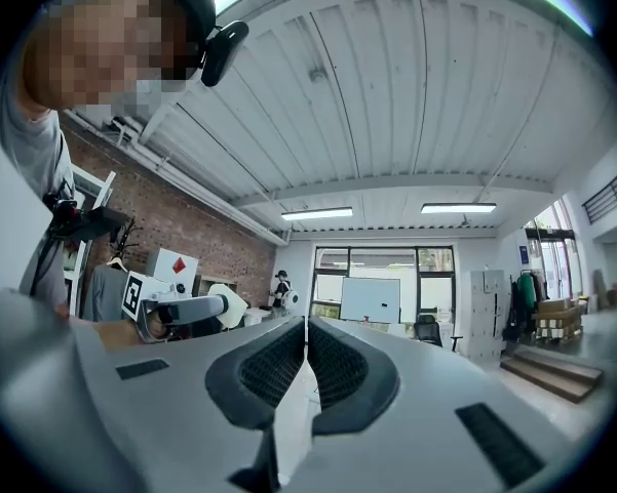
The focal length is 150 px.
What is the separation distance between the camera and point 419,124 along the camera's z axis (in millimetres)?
1086

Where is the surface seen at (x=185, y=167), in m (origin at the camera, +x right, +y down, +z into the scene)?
(-2.055, -1.312, 1.978)

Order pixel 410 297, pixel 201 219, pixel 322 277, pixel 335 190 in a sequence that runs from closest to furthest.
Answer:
1. pixel 335 190
2. pixel 201 219
3. pixel 410 297
4. pixel 322 277

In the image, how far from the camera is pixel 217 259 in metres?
2.694

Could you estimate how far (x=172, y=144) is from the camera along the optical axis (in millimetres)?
1484

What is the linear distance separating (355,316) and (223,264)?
2890 mm

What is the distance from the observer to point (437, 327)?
2.142m

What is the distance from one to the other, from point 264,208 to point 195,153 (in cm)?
171.8

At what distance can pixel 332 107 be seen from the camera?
1122 mm

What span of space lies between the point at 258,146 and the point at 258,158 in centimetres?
22.1

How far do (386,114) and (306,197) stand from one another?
4.951 ft

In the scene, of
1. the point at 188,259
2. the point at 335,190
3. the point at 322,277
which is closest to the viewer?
the point at 188,259

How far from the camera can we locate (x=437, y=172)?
1.599 metres

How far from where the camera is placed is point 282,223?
391.3cm

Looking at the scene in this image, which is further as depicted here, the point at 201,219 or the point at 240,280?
the point at 240,280

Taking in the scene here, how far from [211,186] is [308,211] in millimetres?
1916

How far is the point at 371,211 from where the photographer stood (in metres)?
2.869

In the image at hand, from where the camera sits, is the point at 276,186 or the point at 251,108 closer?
the point at 251,108

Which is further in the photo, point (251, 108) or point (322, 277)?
point (322, 277)

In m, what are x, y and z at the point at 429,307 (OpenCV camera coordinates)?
(2.831, 1.455, 2.972)

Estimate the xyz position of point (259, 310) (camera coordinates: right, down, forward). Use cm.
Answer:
(-115.9, 151.7, 342.7)

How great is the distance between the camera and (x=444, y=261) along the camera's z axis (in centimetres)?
312.9

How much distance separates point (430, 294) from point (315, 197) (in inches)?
136.03
